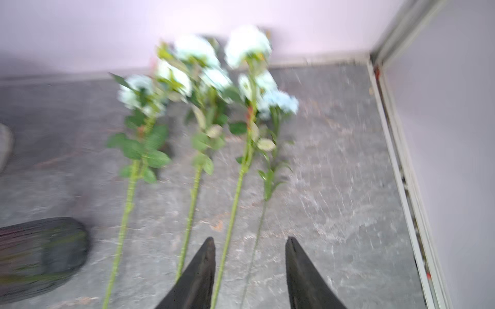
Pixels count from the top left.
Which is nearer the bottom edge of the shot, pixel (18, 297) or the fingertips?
Pixel (18, 297)
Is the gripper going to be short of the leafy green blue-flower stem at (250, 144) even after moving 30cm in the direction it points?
No
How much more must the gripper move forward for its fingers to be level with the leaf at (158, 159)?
22.1cm
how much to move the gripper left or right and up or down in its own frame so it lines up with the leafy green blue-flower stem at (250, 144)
Right 0.1cm, down 3.9cm
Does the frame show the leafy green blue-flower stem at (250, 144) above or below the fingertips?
Above
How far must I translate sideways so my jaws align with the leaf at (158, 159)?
Left 17.0cm
